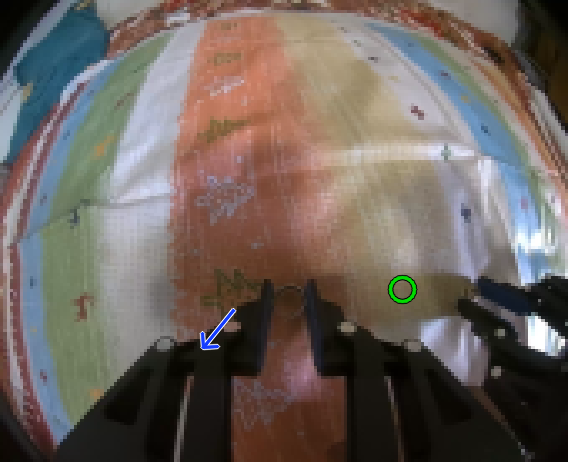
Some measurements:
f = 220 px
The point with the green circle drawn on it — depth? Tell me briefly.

Close to 12.6 cm.

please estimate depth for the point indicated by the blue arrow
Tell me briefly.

I'd say 6.1 cm.

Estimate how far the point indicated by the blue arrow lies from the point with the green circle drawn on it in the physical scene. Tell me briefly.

Estimated: 12.1 cm.

